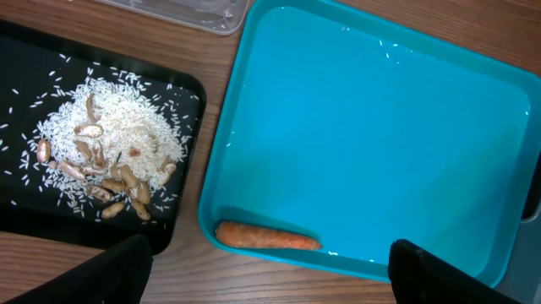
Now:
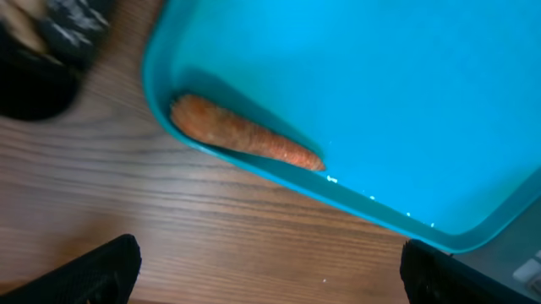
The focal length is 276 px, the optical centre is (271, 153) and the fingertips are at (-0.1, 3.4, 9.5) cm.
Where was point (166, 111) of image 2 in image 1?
[213, 234]
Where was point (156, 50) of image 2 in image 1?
[203, 202]
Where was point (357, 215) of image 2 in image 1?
[367, 278]
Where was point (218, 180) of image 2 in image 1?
[254, 272]
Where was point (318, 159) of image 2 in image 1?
[314, 240]
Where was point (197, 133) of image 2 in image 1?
[231, 243]
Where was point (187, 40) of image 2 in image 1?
[217, 193]
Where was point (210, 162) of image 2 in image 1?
[245, 261]
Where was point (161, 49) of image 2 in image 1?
[205, 201]
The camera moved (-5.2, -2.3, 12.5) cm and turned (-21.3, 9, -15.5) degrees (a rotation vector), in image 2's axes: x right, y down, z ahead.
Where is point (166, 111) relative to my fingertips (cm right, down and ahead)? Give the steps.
Same point in image 1: (213, 234)
Lens distortion: small
Without the rotation = (213, 234) rotated by (21.3, -9, 15.5) degrees = (162, 107)
Parallax in x = 162 - 166 = -4 px, too small to triangulate
Estimated depth ≈ 17.6 cm
Right of the camera = (x - centre x) × depth / focal length = (166 - 271) × 17.6 / 276 = -6.7 cm
Down from the camera = (y - centre y) × depth / focal length = (111 - 153) × 17.6 / 276 = -2.7 cm
From the fingertips = (right, down, depth) - fingertips = (-6.7, -2.7, 17.6) - (-0.1, 3.4, 9.5) = (-6.6, -6.1, 8.1) cm
Between the fingers? no
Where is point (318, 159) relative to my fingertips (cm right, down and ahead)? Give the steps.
Same point in image 1: (314, 240)
Lens distortion: small
Without the rotation = (314, 240) rotated by (21.3, -9, 15.5) degrees = (259, 137)
Parallax in x = 259 - 318 = -59 px
Pixels from centre = 259 - 271 = -12 px
Depth = (focal length × move right - pixels from centre × move ahead) / parallax = (276 × (-5.2) - (-12) × 12.5) / (-59) = (-1435.2 - (-150)) / (-59) = -1285.2 / (-59) = 21.8 cm
Right of the camera = (x - centre x) × depth / focal length = (318 - 271) × 21.8 / 276 = 3.7 cm
Down from the camera = (y - centre y) × depth / focal length = (159 - 153) × 21.8 / 276 = 0.5 cm
From the fingertips = (right, down, depth) - fingertips = (3.7, 0.5, 21.8) - (-0.1, 3.4, 9.5) = (3.8, -2.9, 12.3) cm
Between the fingers? no
